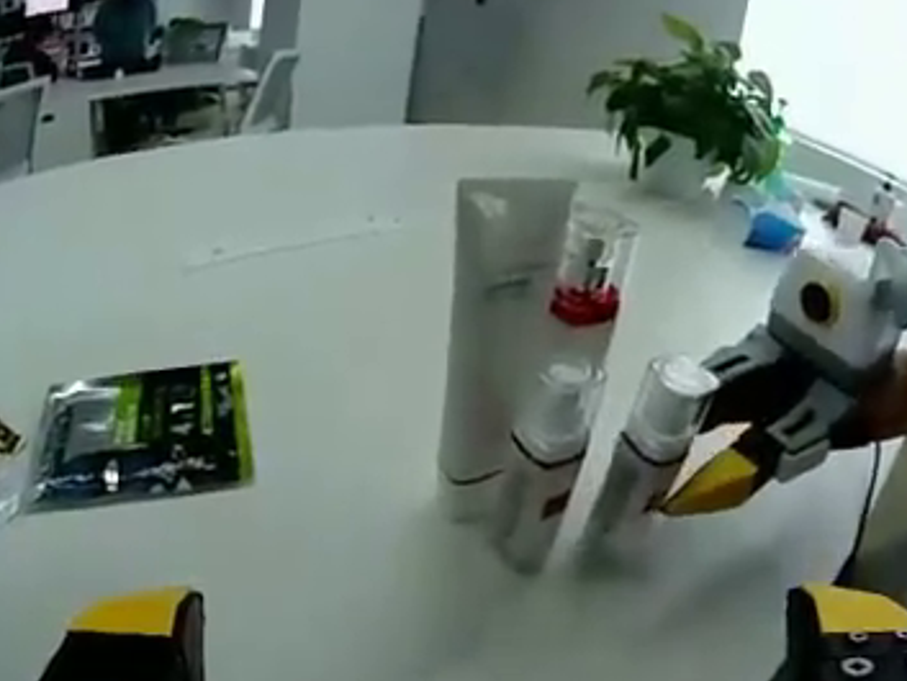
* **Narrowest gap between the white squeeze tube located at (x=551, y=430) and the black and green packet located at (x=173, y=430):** 14.3 cm
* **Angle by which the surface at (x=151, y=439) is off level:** 1°
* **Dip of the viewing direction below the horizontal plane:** 33°
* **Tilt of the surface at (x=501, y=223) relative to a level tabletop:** 84°
